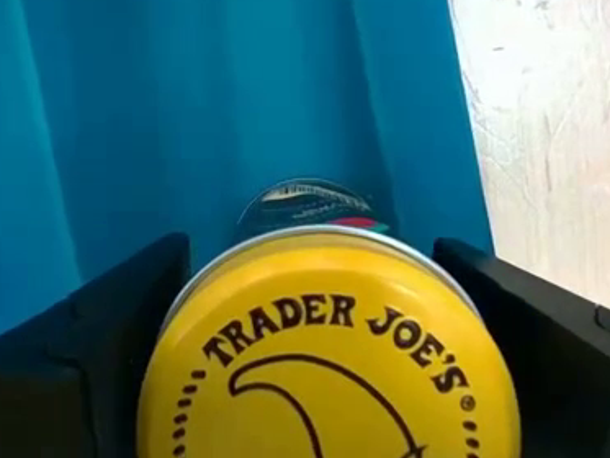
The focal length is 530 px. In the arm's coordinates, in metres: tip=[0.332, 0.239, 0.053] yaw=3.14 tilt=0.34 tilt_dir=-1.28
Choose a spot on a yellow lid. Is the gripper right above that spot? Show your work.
Yellow lid: at (331, 352)
Where the gripper would land: (315, 257)
Error right in the picture ≈ 0.002 m
Error up in the picture ≈ -0.001 m
Picture right, in the arm's axes = (cos(yaw), sin(yaw)) = (cos(3.14), sin(3.14)) = (-1.000, 0.002)
Picture up, in the arm's axes = (-sin(yaw), cos(yaw)) = (-0.002, -1.000)
Move = error right × picture right + error up × picture up = 0.002 × (-1.000, 0.002) + (-0.001) × (-0.002, -1.000) = (-0.002, 0.001) m
New position = tip + move = (0.332, 0.239) + (-0.002, 0.001) = (0.330, 0.240) m
Length of the move = √((-0.002)² + 0.001²) = 0.002 m
Lined up (within 0.02 m)? 0.002 < 0.02, so yes
